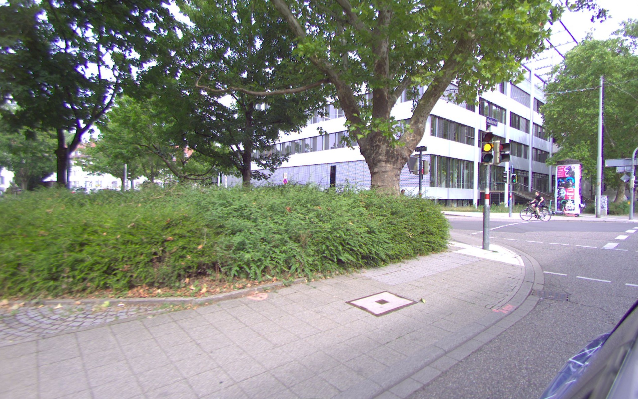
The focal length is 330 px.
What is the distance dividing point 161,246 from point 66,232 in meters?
1.27

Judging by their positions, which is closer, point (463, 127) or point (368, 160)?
point (368, 160)

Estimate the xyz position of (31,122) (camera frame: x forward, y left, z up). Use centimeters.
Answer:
(1007, 867, 216)

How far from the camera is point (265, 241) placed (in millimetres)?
5267

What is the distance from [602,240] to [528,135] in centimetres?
4535

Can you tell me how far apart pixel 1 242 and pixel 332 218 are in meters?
4.88

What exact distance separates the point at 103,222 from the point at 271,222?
252cm

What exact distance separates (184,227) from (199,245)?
1.32ft

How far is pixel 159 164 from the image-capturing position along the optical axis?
108 feet

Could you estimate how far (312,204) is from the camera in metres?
7.16

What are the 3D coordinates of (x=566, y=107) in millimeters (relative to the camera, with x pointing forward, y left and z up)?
(30995, -23601, 7923)

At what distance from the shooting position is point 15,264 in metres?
4.24

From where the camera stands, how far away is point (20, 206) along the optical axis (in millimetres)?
5150

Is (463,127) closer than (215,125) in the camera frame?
No

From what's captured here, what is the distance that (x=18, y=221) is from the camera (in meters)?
4.81

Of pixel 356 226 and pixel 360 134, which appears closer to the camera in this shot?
pixel 356 226

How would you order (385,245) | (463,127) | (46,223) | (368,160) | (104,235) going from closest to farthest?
(104,235), (46,223), (385,245), (368,160), (463,127)

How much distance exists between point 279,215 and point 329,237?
3.37 feet

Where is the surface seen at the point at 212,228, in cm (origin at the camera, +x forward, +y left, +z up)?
(536, 165, -52)

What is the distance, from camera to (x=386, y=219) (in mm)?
6728

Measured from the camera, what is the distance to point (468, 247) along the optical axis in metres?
8.88

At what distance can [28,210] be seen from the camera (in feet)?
16.9

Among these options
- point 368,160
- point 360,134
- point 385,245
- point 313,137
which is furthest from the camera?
point 313,137
